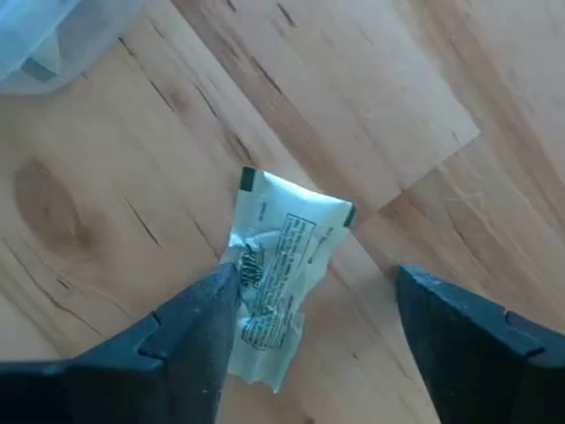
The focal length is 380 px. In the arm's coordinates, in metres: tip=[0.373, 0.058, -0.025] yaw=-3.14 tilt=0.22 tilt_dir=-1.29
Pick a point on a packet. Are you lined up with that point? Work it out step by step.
Packet: at (283, 273)
Where the gripper would land: (321, 278)
Gap right in the image ≈ -0.010 m
Gap up in the image ≈ 0.006 m
Image right, in the arm's axes = (cos(yaw), sin(yaw)) = (cos(-3.14), sin(-3.14)) = (-1.000, -0.002)
Image up, in the arm's axes = (-sin(yaw), cos(yaw)) = (0.002, -1.000)
Move = gap right · image right + gap up · image up = -0.010 · (-1.000, -0.002) + 0.006 · (0.002, -1.000) = (0.010, -0.006) m
Target = tip + move = (0.373, 0.058) + (0.010, -0.006) = (0.383, 0.052) m
Length of the move = √(0.010² + (-0.006)²) = 0.012 m
Lined up (within 0.02 m)? 0.012 < 0.02, so yes
